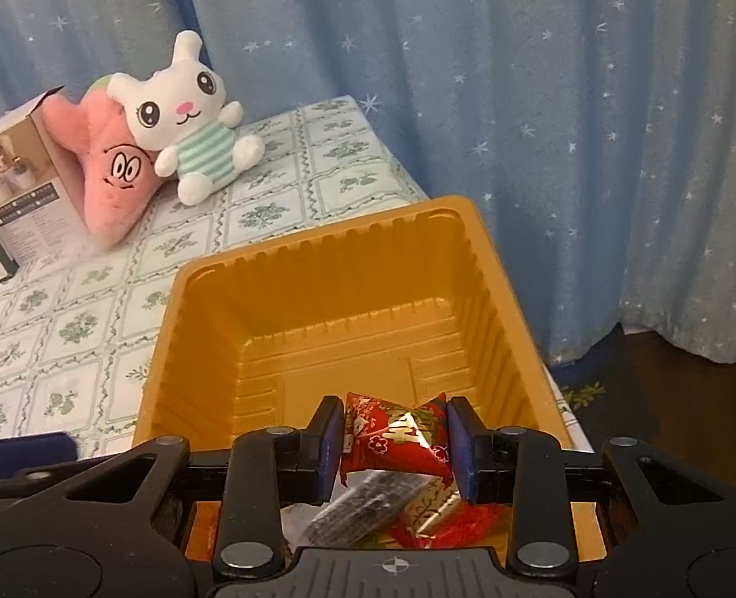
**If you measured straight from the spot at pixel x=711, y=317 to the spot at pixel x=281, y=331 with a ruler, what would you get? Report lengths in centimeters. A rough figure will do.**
Around 107 centimeters.

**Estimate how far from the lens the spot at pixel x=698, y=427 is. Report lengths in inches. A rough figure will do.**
Around 38 inches.

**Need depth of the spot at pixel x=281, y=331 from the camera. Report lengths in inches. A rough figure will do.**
Around 15 inches.

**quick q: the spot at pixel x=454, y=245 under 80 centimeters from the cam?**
Yes.

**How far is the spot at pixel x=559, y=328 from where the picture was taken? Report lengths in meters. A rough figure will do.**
Around 1.08 meters.

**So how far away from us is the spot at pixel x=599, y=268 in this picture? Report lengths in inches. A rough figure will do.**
Around 40 inches.

